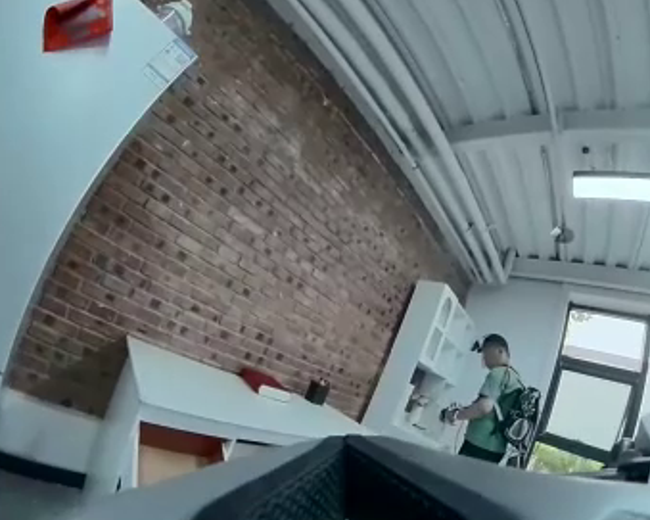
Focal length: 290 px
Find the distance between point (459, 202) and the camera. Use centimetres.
It's roughly 229.7cm from the lens.
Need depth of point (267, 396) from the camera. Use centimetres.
Depth: 120.1cm.
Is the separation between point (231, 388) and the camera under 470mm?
Nope.
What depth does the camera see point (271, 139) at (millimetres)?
Point (271, 139) sits about 1462mm away.
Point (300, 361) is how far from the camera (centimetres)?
Roughly 166.4cm.
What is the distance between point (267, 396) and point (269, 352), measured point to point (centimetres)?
Just about 34.2cm.
